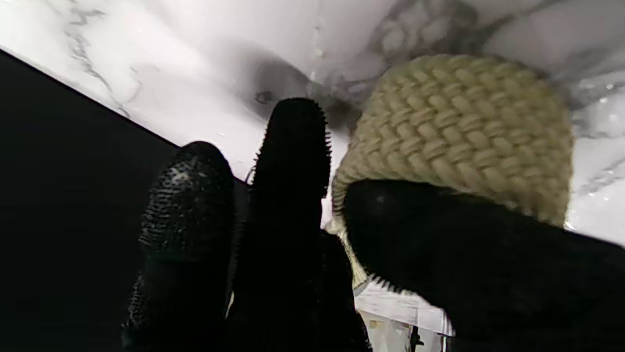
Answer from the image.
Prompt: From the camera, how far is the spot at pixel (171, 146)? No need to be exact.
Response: 0.17 m

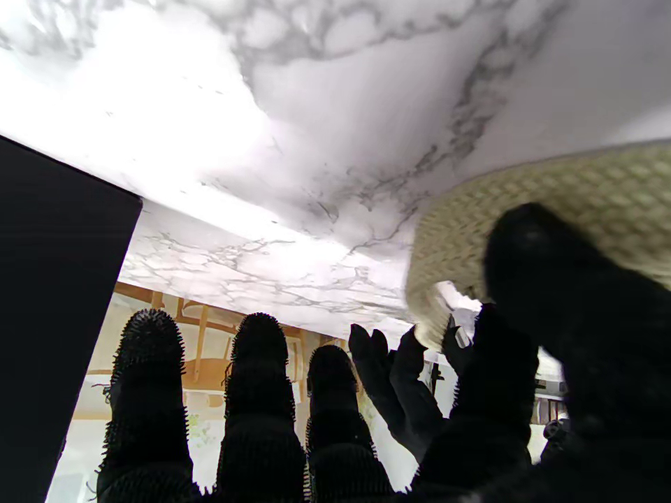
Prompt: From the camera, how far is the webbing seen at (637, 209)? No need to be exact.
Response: 0.08 m

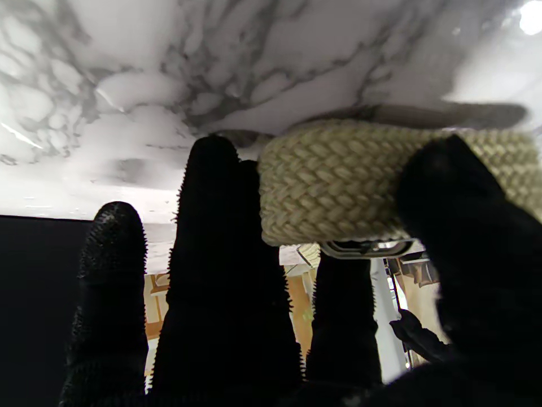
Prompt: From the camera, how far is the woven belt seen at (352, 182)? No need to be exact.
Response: 0.08 m

